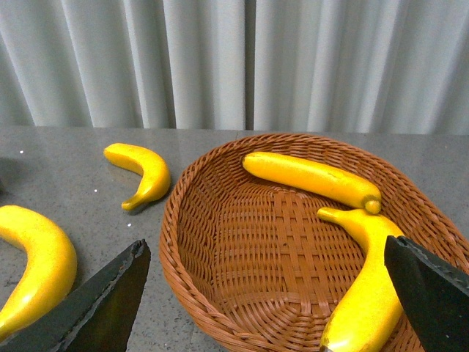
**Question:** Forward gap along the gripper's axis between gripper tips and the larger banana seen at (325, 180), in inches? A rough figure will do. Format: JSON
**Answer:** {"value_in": 9}

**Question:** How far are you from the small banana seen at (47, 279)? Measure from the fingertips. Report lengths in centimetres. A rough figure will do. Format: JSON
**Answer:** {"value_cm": 23}

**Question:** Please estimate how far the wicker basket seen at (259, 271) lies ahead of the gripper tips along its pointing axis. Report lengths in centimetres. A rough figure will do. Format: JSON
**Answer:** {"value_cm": 12}

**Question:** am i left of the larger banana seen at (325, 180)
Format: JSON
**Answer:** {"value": true}

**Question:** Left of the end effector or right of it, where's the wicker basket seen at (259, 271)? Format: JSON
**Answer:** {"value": "right"}

